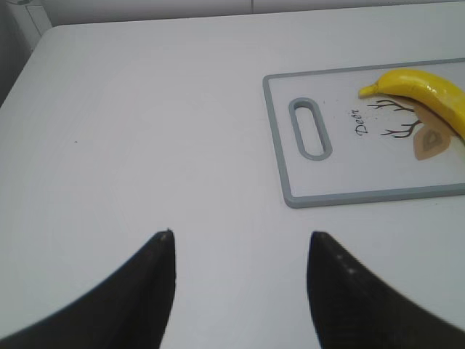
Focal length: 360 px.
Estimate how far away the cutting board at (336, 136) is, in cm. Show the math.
Physical span: about 20.2 cm
Endpoints: (273, 142), (439, 128)
Apparent span = sqrt((439 - 273)^2 + (142 - 128)^2) = 167 px
Depth = focal length * physical span / apparent span = 360 * 20.2 / 167 = 43.5 cm
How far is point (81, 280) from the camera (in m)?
0.35
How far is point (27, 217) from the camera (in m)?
0.40
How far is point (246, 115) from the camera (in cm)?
48.2
